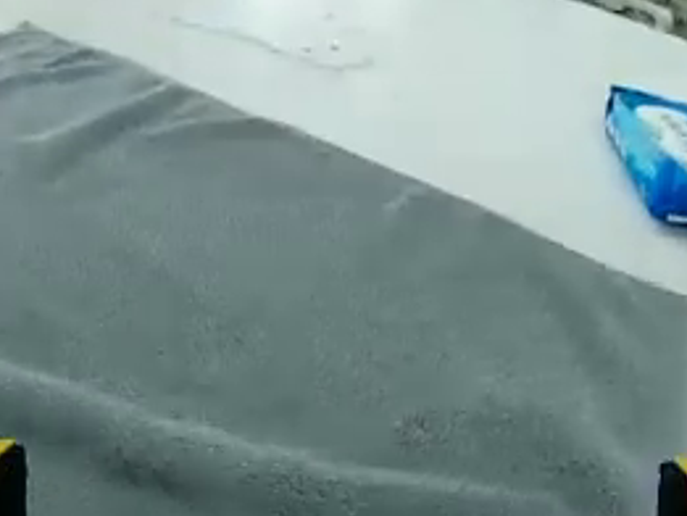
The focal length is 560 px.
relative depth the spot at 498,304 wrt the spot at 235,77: -17.5 centimeters
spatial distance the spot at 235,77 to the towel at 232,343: 28.0 centimeters
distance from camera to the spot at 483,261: 28.1 centimeters
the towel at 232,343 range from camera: 22.5 centimeters
